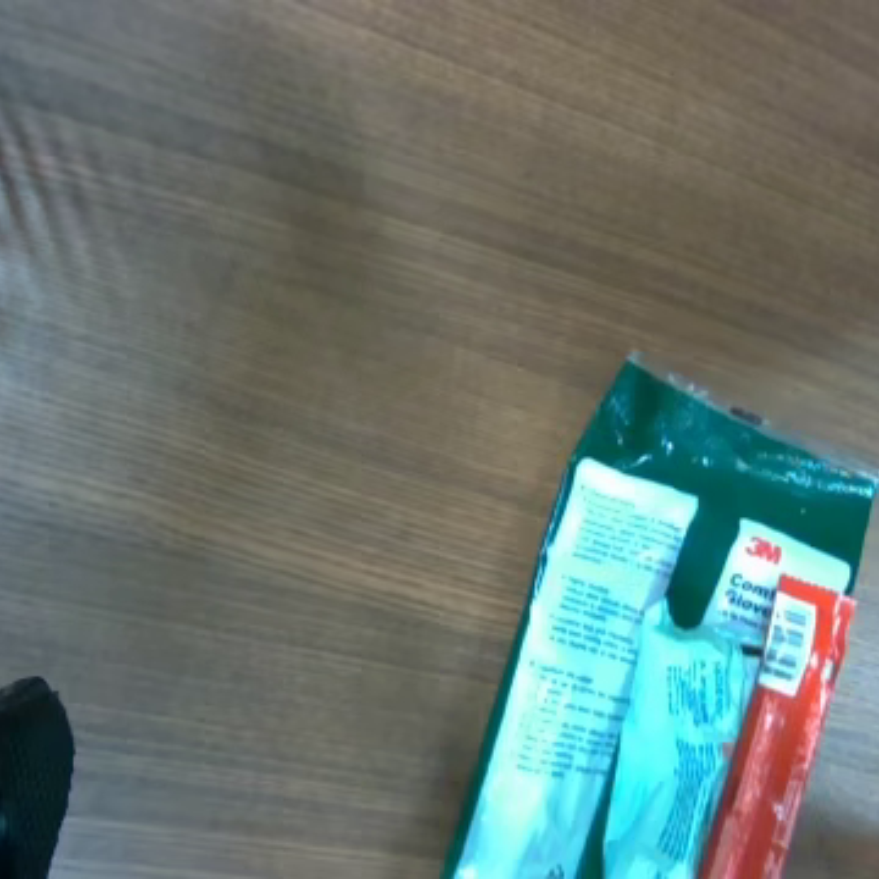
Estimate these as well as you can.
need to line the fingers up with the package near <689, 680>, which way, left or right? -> right
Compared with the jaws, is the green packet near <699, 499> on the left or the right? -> right
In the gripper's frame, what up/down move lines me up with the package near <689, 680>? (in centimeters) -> 12.4cm down
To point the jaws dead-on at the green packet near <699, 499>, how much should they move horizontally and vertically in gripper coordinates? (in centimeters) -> 7.1cm to the right, 8.7cm down
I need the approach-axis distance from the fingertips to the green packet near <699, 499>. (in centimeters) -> 20.2cm
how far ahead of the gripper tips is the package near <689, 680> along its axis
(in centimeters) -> 14.2cm
